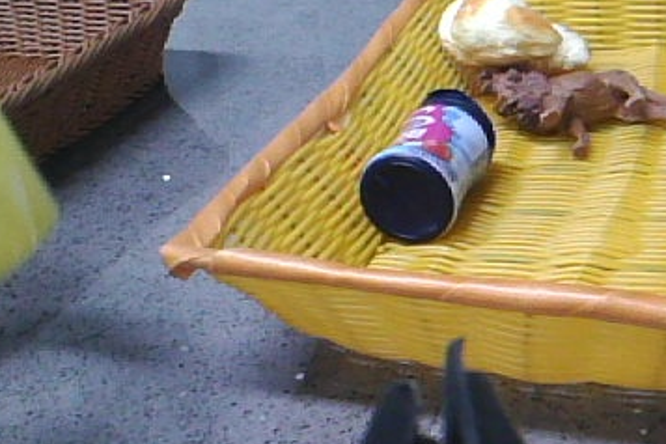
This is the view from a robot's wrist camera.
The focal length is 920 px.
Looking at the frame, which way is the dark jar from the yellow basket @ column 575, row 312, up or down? up
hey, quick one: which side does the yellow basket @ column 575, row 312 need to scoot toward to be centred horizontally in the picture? left
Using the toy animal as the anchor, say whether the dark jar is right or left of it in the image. left
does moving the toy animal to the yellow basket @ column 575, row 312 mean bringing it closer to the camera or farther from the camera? closer
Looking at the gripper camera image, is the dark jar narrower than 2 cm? no
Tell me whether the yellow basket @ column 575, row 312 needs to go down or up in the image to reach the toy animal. up
